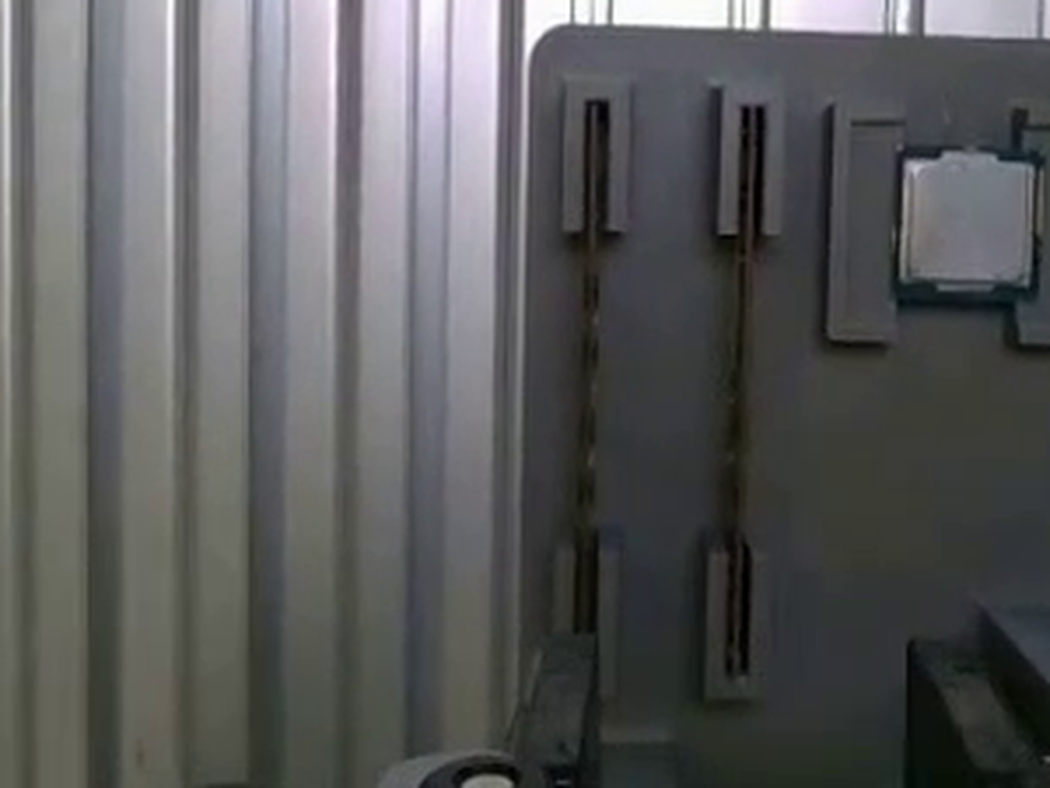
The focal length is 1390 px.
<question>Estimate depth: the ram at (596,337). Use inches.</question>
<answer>13 inches</answer>
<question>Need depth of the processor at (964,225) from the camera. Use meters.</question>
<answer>0.33 meters</answer>
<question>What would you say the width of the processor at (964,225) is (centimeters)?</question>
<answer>3 centimeters</answer>
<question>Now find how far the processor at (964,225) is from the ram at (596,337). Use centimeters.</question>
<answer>9 centimeters</answer>
